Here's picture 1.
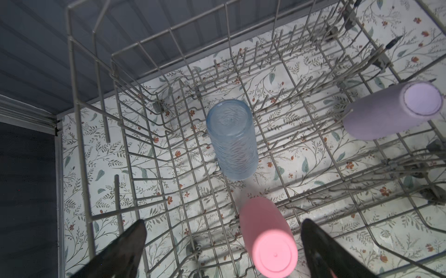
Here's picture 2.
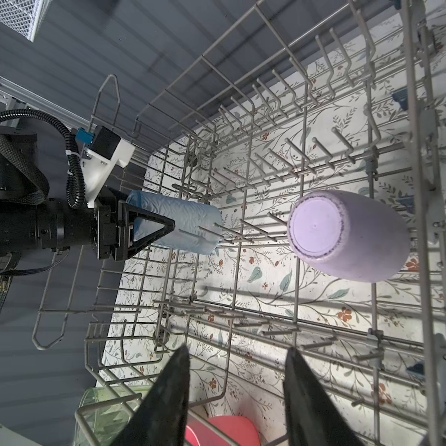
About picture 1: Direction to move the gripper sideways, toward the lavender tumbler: right.
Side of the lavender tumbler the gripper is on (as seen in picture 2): left
